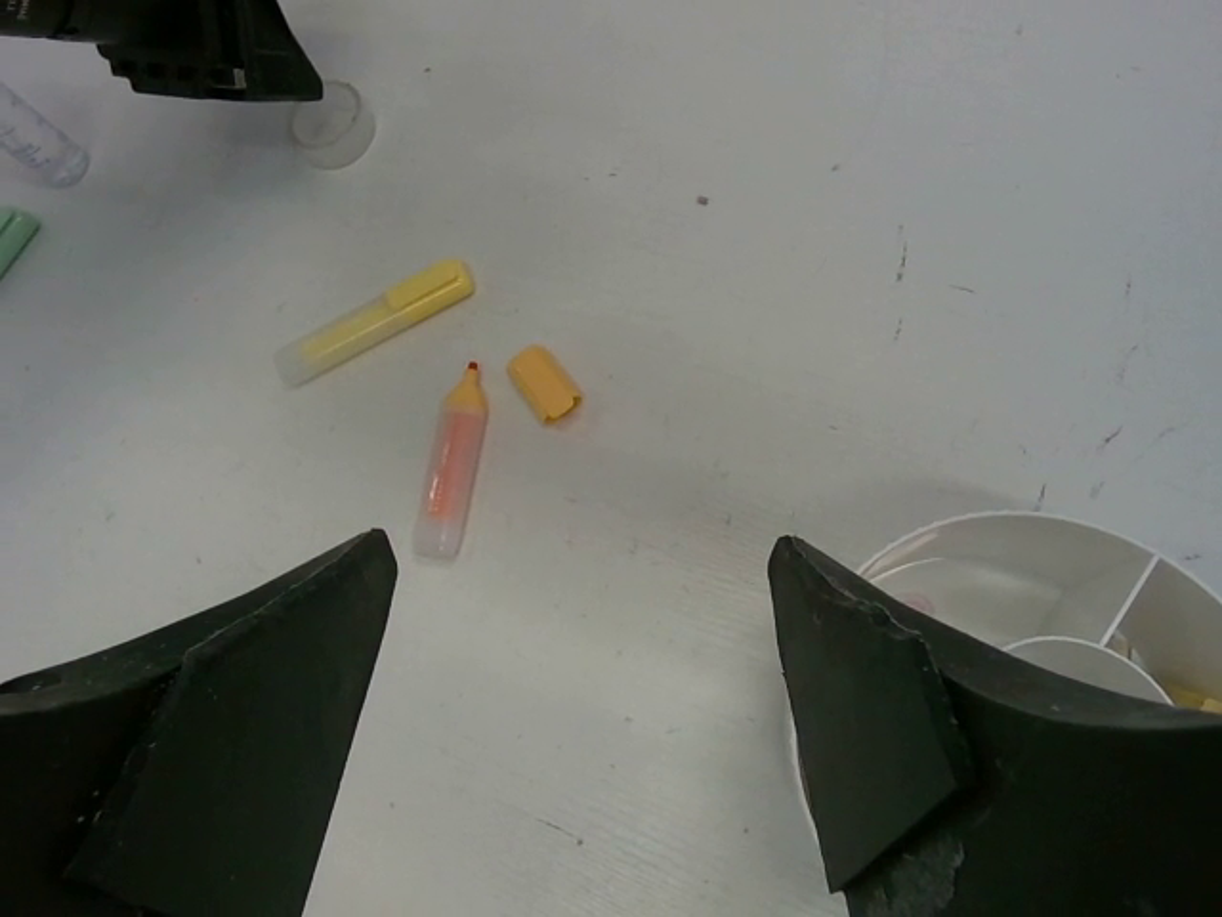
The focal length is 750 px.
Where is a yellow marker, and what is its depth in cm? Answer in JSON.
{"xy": [443, 285], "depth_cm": 40.6}
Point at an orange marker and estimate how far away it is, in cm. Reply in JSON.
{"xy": [464, 409], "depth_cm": 38.7}
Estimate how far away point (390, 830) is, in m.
0.343
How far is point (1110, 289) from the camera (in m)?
0.360
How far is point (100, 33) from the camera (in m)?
0.332
